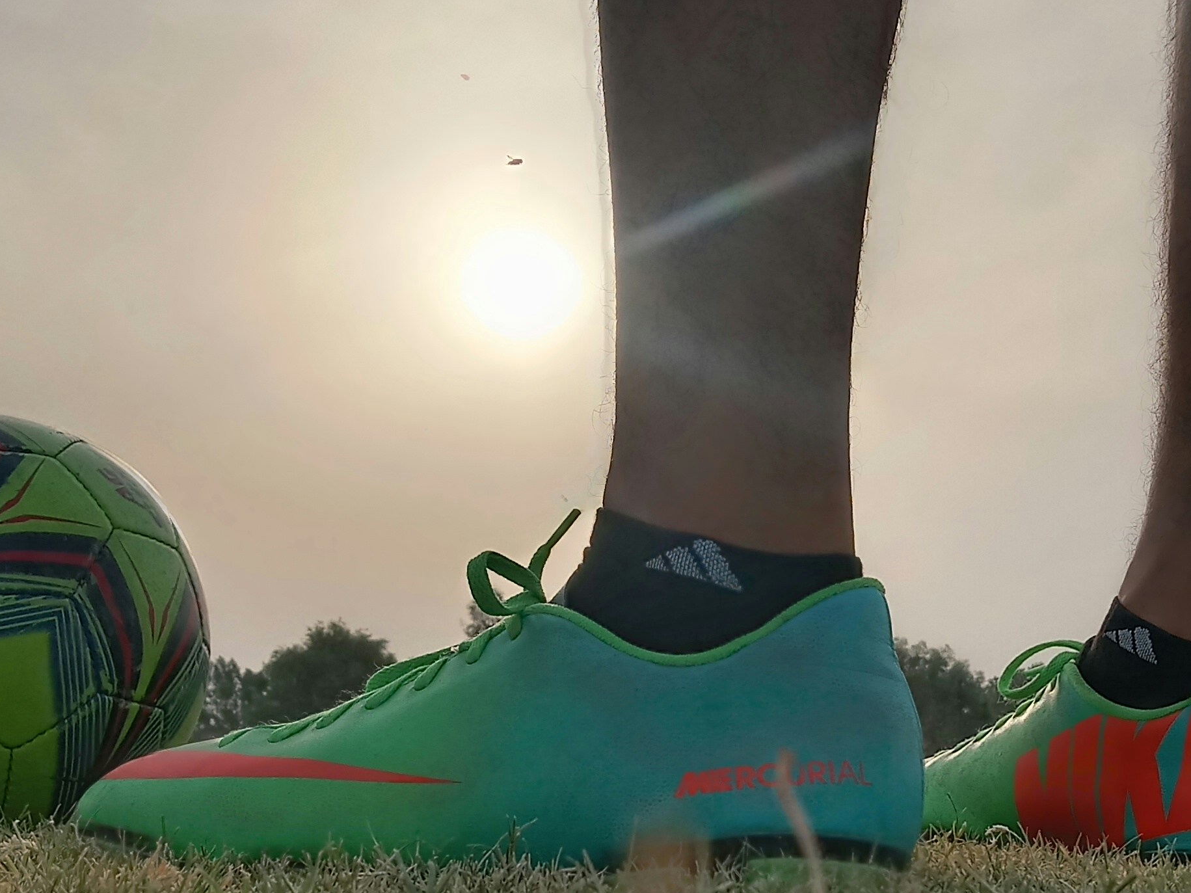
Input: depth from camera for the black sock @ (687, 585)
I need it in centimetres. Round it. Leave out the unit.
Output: 63
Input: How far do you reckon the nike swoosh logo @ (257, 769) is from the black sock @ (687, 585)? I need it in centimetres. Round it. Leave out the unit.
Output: 15
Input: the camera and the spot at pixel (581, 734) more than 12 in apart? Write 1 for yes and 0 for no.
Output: 1
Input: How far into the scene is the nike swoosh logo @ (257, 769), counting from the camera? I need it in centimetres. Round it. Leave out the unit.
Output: 68
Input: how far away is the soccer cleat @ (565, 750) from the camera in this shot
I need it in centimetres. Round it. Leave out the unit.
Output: 63
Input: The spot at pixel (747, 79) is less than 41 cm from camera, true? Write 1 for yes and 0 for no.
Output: 0
